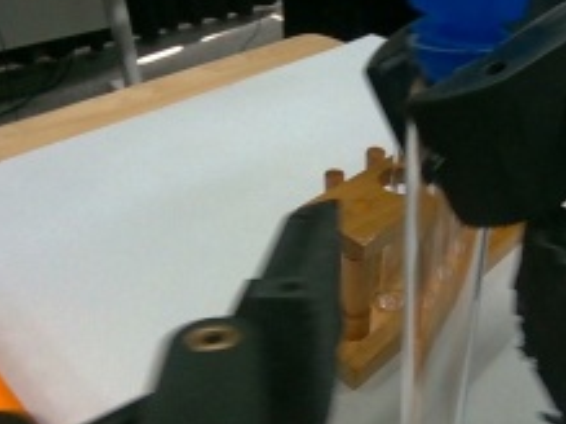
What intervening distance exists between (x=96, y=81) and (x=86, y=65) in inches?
5.89

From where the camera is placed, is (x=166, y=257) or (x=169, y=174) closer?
(x=166, y=257)

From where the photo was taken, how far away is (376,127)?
1.499 ft

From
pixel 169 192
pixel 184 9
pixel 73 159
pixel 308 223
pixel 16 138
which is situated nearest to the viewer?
pixel 308 223

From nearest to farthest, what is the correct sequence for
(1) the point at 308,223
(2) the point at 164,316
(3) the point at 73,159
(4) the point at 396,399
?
(1) the point at 308,223
(4) the point at 396,399
(2) the point at 164,316
(3) the point at 73,159

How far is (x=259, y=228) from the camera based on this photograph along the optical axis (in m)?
0.36

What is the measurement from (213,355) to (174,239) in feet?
0.94

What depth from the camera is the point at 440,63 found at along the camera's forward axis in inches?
3.18

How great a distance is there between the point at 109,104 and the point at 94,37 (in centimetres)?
188.6

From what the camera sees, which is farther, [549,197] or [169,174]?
[169,174]

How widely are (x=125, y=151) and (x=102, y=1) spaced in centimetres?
149.8

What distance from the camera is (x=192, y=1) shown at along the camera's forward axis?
8.050 ft

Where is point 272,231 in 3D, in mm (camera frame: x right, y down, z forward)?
(-5, 12, 354)

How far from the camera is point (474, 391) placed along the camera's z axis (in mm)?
247

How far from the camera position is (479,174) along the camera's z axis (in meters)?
0.08

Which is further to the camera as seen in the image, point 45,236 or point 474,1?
point 45,236

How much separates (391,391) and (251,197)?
0.18 meters

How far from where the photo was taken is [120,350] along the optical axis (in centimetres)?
28.4

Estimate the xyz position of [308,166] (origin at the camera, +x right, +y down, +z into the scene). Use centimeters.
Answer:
(2.0, -3.3, 41.4)

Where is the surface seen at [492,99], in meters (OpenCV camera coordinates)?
(0.027, -0.015, 0.070)

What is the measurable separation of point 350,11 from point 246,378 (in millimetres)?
1478

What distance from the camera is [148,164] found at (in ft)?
1.39

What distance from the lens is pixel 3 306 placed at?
1.034ft
